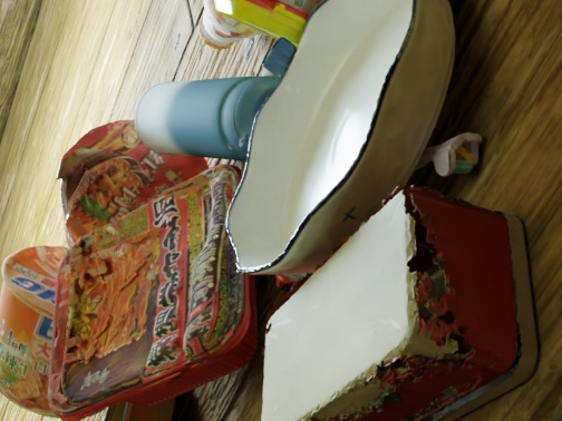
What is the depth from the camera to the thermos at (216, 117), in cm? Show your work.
Opposite edges: (134, 111), (264, 104)
True size parallel to the image plane ≈ 10.1 cm
Apparent size = √((264 - 134)² + (111 - 104)²) = 130 px
Focal length ≈ 1020 px
Distance = focal length · true size / apparent size = 1020 · 10.1 / 130 = 79.2 cm
